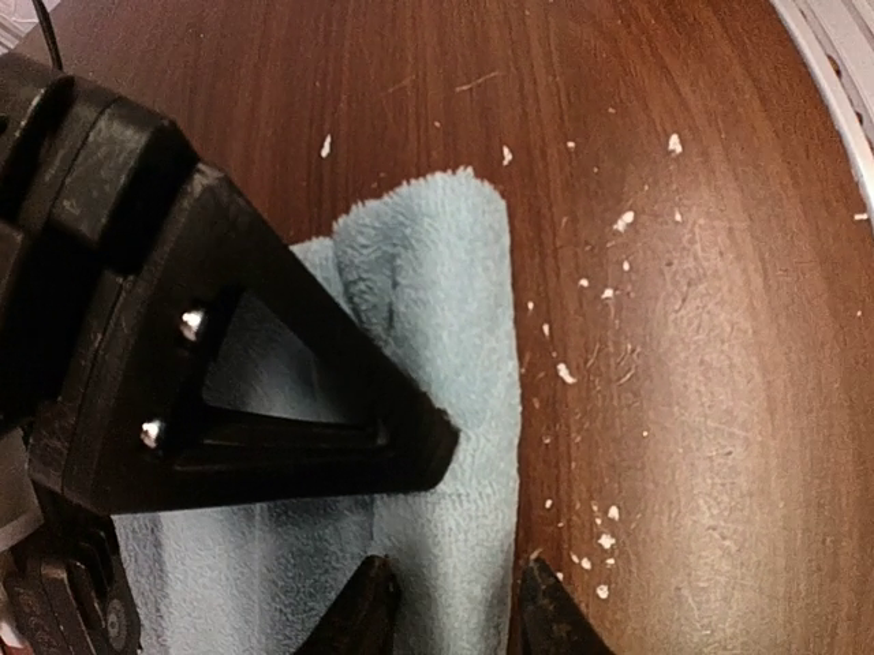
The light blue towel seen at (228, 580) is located 7.0 cm from the end effector's fingertips.
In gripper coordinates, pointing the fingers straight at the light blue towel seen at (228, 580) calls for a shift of 6.5 cm left and 2.3 cm down.
